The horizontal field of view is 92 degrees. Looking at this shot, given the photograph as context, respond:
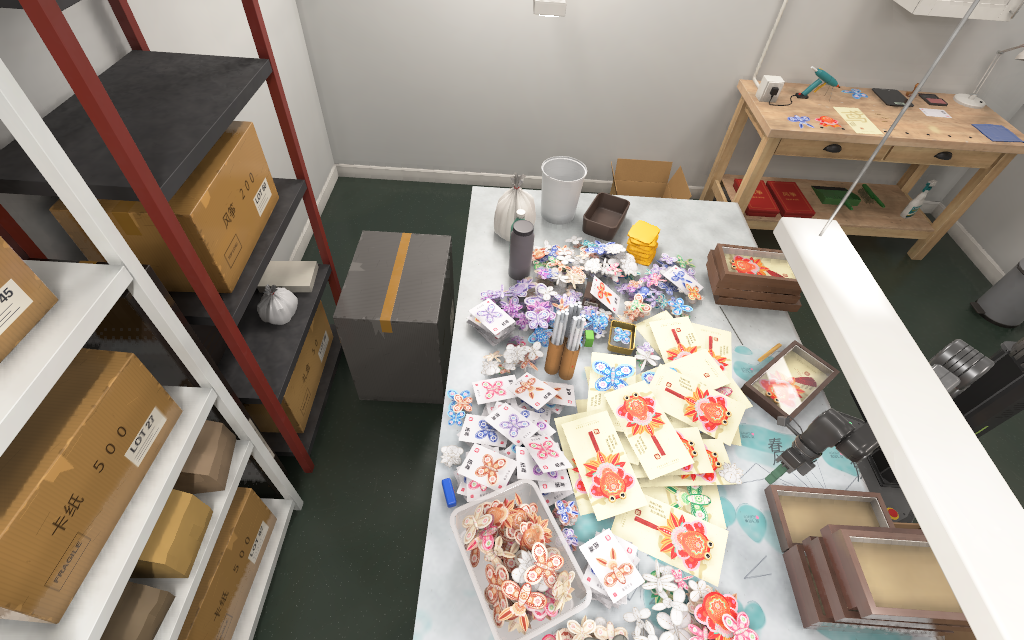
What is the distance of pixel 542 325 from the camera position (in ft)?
5.979

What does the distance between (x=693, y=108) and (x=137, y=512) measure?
3457 mm

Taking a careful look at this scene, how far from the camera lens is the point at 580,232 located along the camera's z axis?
7.470 feet

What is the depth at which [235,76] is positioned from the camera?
1.520 meters

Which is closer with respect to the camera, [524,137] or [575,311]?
[575,311]

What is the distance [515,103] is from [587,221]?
1.466 metres

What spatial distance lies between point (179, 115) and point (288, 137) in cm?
48.7

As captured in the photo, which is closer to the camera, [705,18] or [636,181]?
[705,18]

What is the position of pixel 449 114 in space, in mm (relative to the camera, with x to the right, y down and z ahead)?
(-417, -1370, 3323)

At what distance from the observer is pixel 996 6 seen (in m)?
2.489

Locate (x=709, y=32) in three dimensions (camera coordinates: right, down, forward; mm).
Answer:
(1153, -1679, 2911)

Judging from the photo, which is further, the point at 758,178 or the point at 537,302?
the point at 758,178

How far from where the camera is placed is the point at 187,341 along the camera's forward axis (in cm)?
126.5

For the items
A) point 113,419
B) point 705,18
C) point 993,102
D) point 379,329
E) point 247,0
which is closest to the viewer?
point 113,419

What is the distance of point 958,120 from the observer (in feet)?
9.495

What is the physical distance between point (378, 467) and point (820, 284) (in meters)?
2.030

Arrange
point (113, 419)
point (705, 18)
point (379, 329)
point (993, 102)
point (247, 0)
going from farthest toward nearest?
point (993, 102) > point (705, 18) > point (379, 329) > point (247, 0) > point (113, 419)

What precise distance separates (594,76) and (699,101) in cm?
71.1

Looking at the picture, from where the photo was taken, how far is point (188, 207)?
1334 mm

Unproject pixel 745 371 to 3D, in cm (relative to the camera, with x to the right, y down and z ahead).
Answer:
(84.7, 18.7, 180.7)

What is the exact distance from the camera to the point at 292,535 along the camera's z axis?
2032mm

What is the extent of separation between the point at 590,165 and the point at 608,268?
5.886 ft

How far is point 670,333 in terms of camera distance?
1865 millimetres
